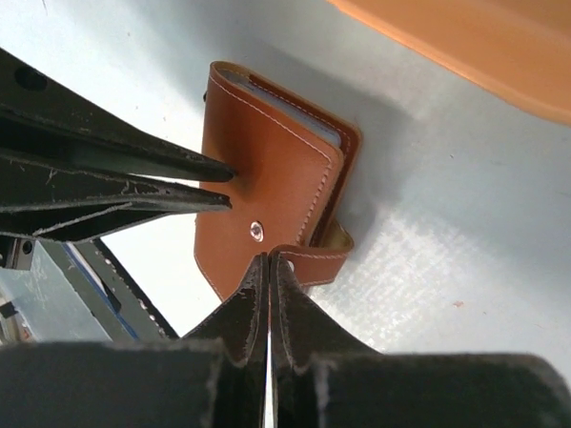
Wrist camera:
distance camera the spot at pixel [472, 395]
(A) 1.8 centimetres
(B) 3.1 centimetres
-> (B) 3.1 centimetres
How far do you reckon the spot at pixel [418, 151] is from the spot at pixel [269, 203]?
(A) 6.0 centimetres
(B) 10.2 centimetres
(C) 3.6 centimetres
(D) 17.3 centimetres
-> (A) 6.0 centimetres
depth of the spot at pixel [452, 113]
(A) 60.2 centimetres
(B) 28.1 centimetres
(C) 13.1 centimetres
(D) 128.9 centimetres
-> (C) 13.1 centimetres
Who's closer to the camera, the spot at pixel [269, 203] or the spot at pixel [95, 426]?
(A) the spot at pixel [95, 426]
(B) the spot at pixel [269, 203]
-> (A) the spot at pixel [95, 426]
Say whether the spot at pixel [174, 245] sits closer to the lens than the spot at pixel [497, 110] does.
(A) No
(B) Yes
-> (A) No
Distance of the spot at pixel [174, 245] relative to the spot at pixel [472, 395]?
(A) 121.9 centimetres
(B) 262.1 centimetres
(C) 26.3 centimetres
(D) 56.7 centimetres
-> (C) 26.3 centimetres
